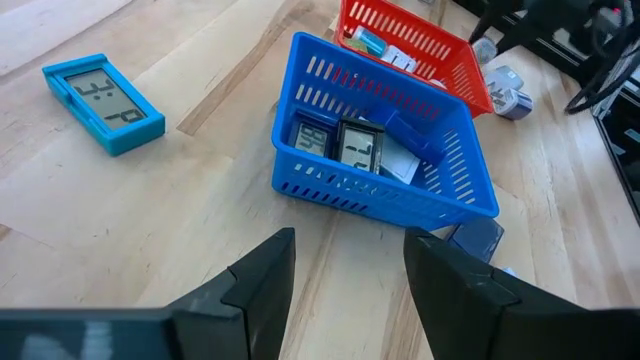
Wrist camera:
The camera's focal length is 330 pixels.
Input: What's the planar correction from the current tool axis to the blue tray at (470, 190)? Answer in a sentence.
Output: It's 9.5 cm to the right and 2.8 cm down in the gripper's frame.
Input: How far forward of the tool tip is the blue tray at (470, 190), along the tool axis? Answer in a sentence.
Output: Measured along the approach axis, the fingertips are short of the blue tray at (470, 190) by 11.9 cm.
